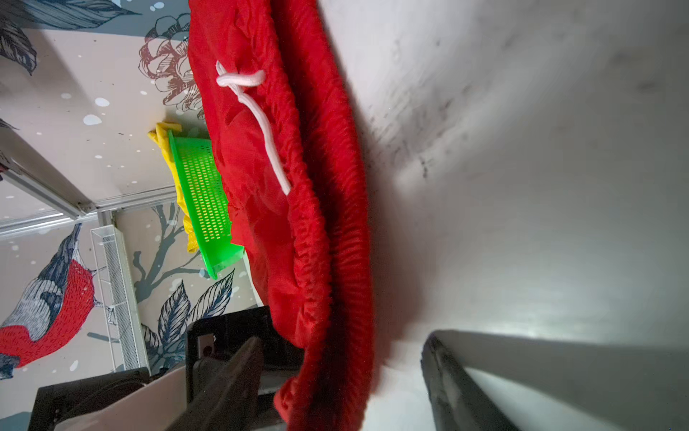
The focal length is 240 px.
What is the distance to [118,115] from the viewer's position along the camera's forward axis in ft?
1.85

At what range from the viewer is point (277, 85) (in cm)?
11.0

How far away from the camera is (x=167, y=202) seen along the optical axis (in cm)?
88.3

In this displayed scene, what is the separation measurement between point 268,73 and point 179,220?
952 millimetres

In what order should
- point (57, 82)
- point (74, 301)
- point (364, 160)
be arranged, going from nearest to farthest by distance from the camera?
point (364, 160) → point (57, 82) → point (74, 301)

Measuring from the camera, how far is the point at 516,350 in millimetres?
66

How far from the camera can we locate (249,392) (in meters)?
0.08

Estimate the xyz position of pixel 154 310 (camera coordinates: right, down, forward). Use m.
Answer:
(-0.606, 0.295, 0.772)

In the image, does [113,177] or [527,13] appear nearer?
[527,13]

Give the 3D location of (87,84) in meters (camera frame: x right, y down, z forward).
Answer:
(-0.512, -0.237, 0.481)

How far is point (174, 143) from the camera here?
0.60m

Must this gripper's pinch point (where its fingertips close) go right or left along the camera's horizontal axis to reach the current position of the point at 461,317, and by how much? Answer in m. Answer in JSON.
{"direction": "right", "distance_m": 0.040}

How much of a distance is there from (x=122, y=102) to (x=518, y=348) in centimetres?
76.8

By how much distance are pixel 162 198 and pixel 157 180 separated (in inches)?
3.04

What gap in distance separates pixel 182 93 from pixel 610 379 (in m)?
0.74

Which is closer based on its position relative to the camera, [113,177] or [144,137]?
[144,137]

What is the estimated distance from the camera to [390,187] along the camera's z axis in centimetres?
9.3

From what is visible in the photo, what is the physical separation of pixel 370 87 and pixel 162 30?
56.7cm

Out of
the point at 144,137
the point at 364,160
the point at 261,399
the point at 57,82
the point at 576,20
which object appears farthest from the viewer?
the point at 144,137

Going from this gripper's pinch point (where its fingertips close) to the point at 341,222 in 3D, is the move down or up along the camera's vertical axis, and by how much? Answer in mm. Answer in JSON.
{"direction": "up", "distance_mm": 46}

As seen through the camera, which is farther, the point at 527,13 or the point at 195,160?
the point at 195,160

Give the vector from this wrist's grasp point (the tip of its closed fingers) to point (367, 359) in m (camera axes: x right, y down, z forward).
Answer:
(0.011, 0.007, 0.006)

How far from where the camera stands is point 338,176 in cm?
10.1

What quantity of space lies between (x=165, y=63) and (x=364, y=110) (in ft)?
2.00

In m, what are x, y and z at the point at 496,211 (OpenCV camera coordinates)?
(0.039, 0.000, 0.061)

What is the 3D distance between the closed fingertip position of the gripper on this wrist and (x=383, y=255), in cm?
4.0

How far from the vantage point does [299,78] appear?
11.1 cm
